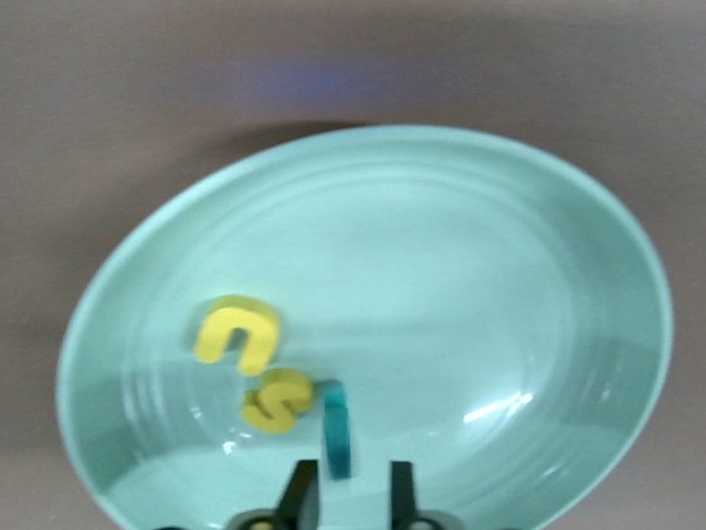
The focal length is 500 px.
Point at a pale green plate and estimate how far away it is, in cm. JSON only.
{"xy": [490, 257], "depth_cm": 16.2}
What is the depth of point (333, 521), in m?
0.22
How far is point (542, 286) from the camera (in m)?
0.17
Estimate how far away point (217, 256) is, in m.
0.14
